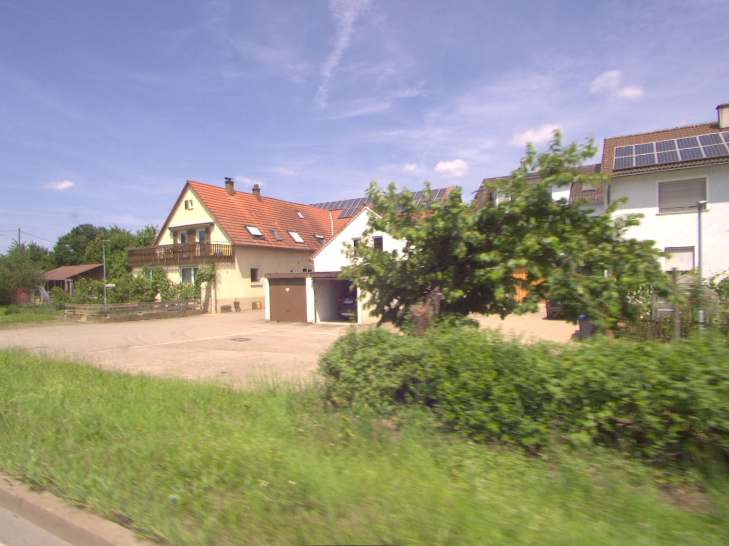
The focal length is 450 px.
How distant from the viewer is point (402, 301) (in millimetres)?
7690

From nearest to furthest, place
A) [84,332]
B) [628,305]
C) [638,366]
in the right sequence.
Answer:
[638,366] → [628,305] → [84,332]

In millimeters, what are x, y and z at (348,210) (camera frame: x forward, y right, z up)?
(47281, -1727, 6304)

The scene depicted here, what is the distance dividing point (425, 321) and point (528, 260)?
65.9 inches

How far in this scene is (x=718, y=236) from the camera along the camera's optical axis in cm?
1925

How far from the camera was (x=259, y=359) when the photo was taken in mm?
12090

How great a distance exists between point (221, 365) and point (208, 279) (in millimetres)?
19257

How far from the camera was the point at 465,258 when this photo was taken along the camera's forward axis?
20.3 feet

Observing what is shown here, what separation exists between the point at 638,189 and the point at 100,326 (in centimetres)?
2552

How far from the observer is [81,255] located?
76.0 metres

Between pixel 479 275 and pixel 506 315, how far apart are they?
6.61 feet

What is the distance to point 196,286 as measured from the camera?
28811mm

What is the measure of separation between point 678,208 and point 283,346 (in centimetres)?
1787

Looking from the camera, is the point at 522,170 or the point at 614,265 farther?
the point at 522,170

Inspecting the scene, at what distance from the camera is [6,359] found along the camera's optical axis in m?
8.40

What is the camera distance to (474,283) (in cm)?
718

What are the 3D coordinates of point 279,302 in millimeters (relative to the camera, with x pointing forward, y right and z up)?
(23608, -4502, -1511)

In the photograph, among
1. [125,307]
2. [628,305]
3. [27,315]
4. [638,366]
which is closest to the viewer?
[638,366]

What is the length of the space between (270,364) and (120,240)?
7164 cm

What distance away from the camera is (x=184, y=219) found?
33788 millimetres

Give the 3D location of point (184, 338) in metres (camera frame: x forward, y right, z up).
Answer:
(16.87, -6.90, -2.41)

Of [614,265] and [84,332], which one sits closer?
[614,265]

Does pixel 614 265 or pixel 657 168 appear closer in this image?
pixel 614 265
